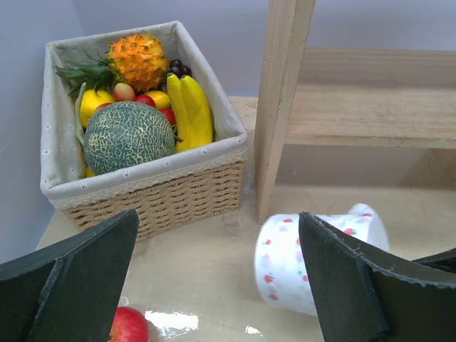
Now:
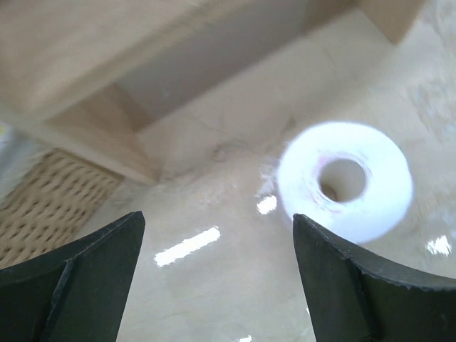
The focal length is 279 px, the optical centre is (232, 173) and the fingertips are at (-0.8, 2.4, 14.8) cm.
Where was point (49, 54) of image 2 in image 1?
[310, 116]
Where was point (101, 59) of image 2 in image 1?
[341, 134]
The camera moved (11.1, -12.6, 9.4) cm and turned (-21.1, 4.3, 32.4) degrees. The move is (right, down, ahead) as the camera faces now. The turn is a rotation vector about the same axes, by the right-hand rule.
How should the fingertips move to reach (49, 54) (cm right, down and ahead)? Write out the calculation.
Same point in image 1: (310, 116)
Lens distortion: small
Without the rotation = (310, 116) rotated by (21.1, -4.3, -32.4) degrees = (220, -34)
Disparity in x = 220 - 49 = 171 px
Pixels from centre = 220 - 232 = -12 px
Depth = (focal length * move right - pixels from centre * move ahead) / disparity = (279 * 11.1 - (-12) * 9.4) / 171 = (3096.9 - (-112.8)) / 171 = 3209.7 / 171 = 18.8 cm
Right of the camera: about -12.5 cm
Down from the camera: about -8.1 cm
From the fingertips = (right, down, depth) - fingertips = (-12.5, -8.1, 18.8) - (-0.8, 2.4, 14.8) = (-11.7, -10.5, 4.0) cm
Would closing now pinch that exact spot? no
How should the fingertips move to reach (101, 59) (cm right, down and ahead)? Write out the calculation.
Same point in image 1: (341, 134)
Lens distortion: small
Without the rotation = (341, 134) rotated by (21.1, -4.3, -32.4) degrees = (260, -32)
Disparity in x = 260 - 101 = 159 px
Pixels from centre = 260 - 232 = 28 px
Depth = (focal length * move right - pixels from centre * move ahead) / disparity = (279 * 11.1 - 28 * 9.4) / 159 = (3096.9 - 263.2) / 159 = 2833.7 / 159 = 17.8 cm
Right of the camera = (x - centre x) * depth / focal length = (101 - 232) * 17.8 / 279 = -8.4 cm
Down from the camera = (y - centre y) * depth / focal length = (59 - 173) * 17.8 / 279 = -7.3 cm
From the fingertips = (right, down, depth) - fingertips = (-8.4, -7.3, 17.8) - (-0.8, 2.4, 14.8) = (-7.6, -9.7, 3.0) cm
Would closing now pinch that exact spot? no
